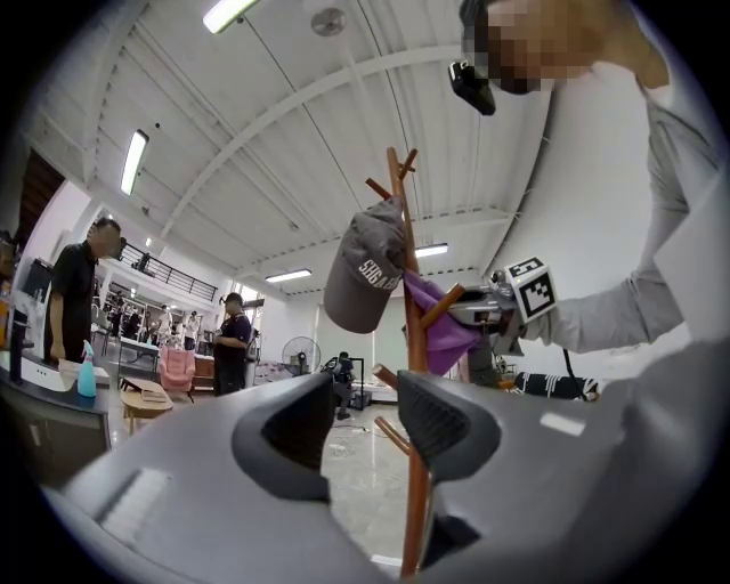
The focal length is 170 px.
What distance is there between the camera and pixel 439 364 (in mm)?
265

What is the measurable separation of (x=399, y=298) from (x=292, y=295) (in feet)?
10.34

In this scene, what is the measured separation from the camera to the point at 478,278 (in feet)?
11.70

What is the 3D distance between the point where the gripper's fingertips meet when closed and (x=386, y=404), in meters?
3.94

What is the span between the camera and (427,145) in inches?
51.71

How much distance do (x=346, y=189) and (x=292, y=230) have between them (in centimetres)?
112.4

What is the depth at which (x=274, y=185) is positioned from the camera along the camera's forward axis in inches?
66.25

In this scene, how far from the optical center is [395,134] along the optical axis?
4.014 feet

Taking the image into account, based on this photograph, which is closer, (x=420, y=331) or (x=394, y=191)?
(x=420, y=331)

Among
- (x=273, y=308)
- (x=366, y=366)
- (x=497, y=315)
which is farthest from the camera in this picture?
(x=273, y=308)

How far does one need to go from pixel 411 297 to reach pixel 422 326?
5.4 centimetres

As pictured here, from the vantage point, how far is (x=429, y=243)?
9.208ft

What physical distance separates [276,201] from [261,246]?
125.1 cm

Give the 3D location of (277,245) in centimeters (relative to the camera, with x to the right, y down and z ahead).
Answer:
(-161.4, -79.1, 282.1)

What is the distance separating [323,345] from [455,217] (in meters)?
4.01

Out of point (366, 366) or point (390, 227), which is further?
point (366, 366)

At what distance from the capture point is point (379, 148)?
1368 millimetres

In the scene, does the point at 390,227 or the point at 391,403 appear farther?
the point at 391,403

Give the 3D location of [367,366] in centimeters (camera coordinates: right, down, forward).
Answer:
(-0.3, 178.8, 378.7)

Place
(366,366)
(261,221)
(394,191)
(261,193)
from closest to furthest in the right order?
(394,191)
(261,193)
(261,221)
(366,366)

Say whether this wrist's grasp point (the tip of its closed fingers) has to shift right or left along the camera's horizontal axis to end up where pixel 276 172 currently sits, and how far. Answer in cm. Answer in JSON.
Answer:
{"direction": "left", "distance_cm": 100.8}

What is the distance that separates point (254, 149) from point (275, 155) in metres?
0.23

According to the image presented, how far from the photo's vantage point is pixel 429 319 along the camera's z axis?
25.7 cm

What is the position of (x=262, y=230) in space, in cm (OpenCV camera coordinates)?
(-168.2, -94.5, 242.5)

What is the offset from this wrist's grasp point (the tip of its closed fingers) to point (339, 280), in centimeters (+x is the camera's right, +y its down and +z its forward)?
(-5.2, -6.9, 15.3)

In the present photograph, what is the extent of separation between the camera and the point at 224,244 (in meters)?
2.65

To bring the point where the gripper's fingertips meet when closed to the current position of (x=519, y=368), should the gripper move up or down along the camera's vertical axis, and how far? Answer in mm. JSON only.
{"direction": "down", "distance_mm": 1262}
